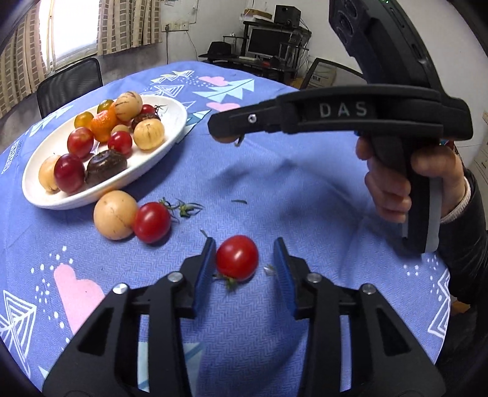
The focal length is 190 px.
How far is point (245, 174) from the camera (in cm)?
19.3
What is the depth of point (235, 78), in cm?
41.6
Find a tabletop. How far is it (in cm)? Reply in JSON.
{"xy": [305, 189], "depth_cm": 18.7}
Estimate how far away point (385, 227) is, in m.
0.156
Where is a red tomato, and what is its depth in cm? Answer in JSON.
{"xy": [237, 257], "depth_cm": 10.9}
